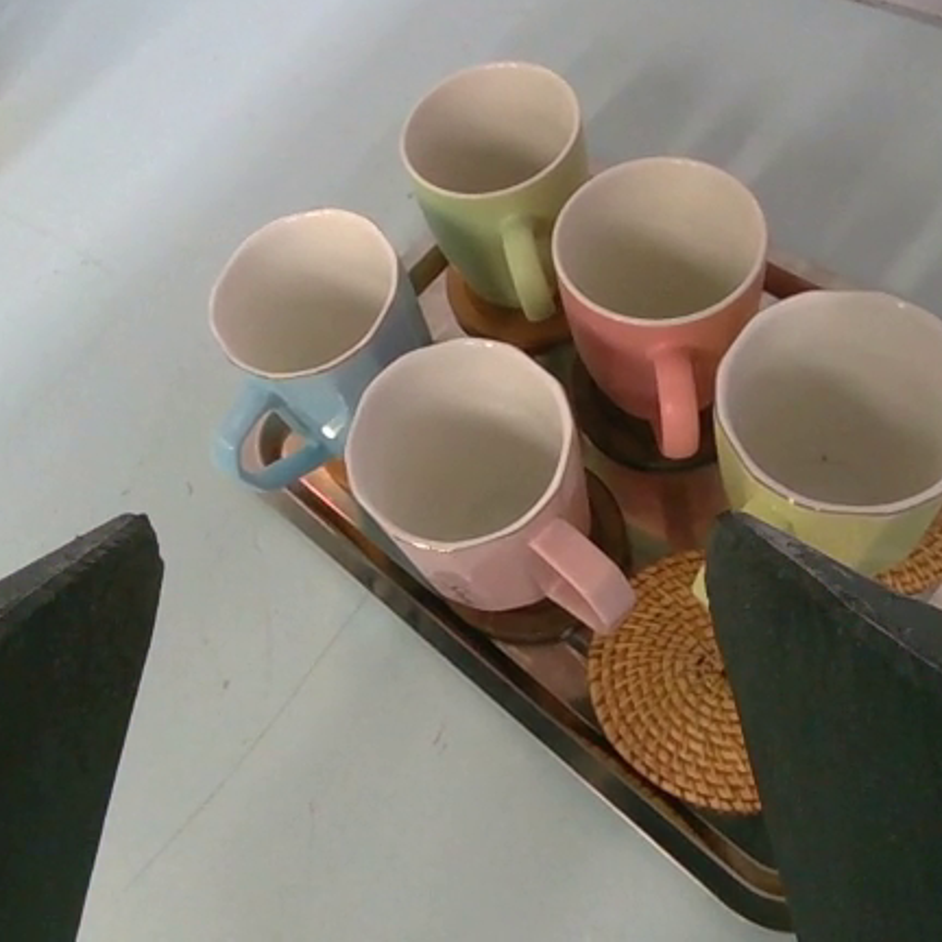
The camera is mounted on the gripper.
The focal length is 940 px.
> Is the dark coaster at (616, 430) or the woven coaster at (661, 696) located closer to the gripper's fingertips?
the woven coaster
> vertically in the picture, does the woven coaster at (661, 696) go down or up to reach the pink cup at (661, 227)?
up
> Does steering the gripper right carry it toward the pink cup? Return a boolean.
true
